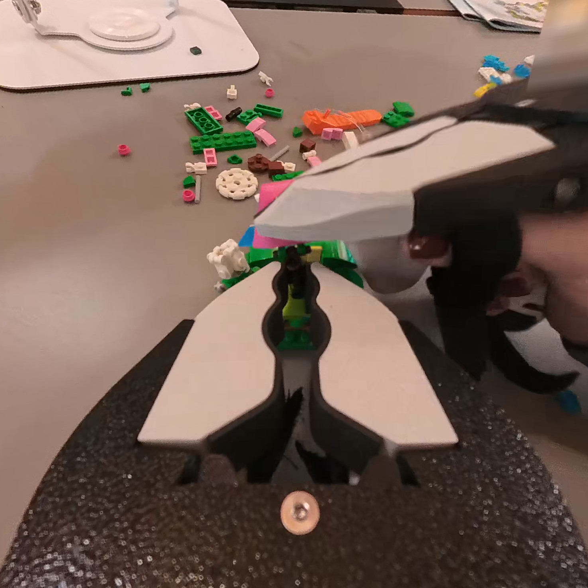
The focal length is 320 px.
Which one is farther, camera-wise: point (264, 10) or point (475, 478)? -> point (264, 10)
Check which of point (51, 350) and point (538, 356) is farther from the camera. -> point (538, 356)
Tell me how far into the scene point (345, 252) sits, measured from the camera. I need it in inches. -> about 5.9 in
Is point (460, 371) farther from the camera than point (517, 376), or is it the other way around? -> point (517, 376)
